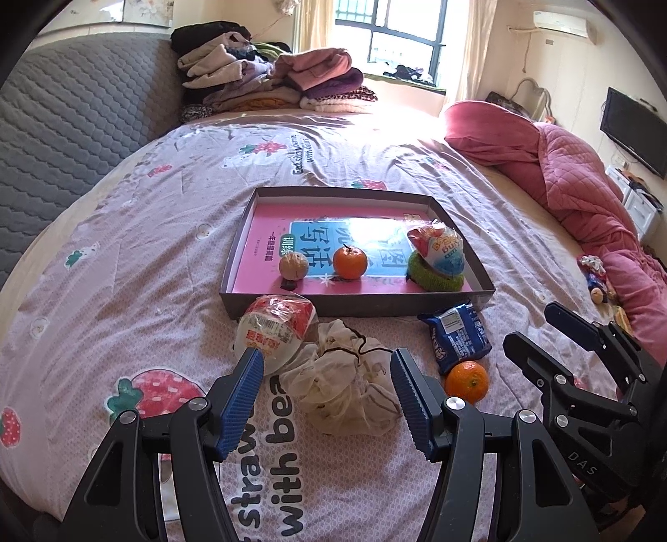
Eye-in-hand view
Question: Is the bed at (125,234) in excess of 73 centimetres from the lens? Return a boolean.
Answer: False

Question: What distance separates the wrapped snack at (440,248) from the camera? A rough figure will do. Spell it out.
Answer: Twenty-six centimetres.

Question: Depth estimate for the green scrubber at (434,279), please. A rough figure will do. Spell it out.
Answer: Twenty-seven centimetres.

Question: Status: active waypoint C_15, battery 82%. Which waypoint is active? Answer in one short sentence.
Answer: The active waypoint is C_15.

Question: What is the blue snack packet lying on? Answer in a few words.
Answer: The strawberry-print bedsheet.

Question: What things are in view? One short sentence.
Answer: A bed with a shallow tray, orange fruits, a walnut-like ball, wrapped packets, a cream pouch, a pink quilt, folded clothes, a TV and an air conditioner are in view.

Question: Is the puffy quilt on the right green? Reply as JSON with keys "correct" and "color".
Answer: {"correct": false, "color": "pink"}

